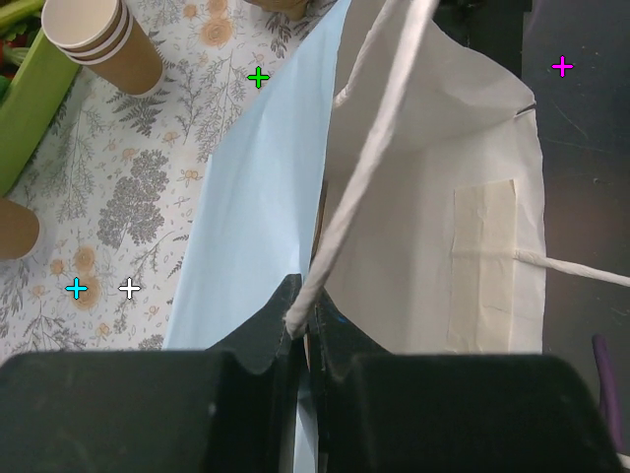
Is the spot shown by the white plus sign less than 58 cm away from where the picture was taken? yep
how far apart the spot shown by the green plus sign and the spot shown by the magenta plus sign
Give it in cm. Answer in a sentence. The estimated distance from the spot shown by the magenta plus sign to the spot shown by the green plus sign is 33.7 cm.
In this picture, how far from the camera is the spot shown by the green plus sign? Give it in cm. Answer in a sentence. The spot shown by the green plus sign sits 47.2 cm from the camera.
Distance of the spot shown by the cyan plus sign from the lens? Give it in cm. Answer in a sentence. In this image, the depth of the spot shown by the cyan plus sign is roughly 46.1 cm.
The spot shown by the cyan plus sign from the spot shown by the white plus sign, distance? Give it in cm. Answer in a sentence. The spot shown by the white plus sign lies at a distance from the spot shown by the cyan plus sign of about 7.3 cm.
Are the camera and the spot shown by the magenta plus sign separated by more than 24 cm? yep
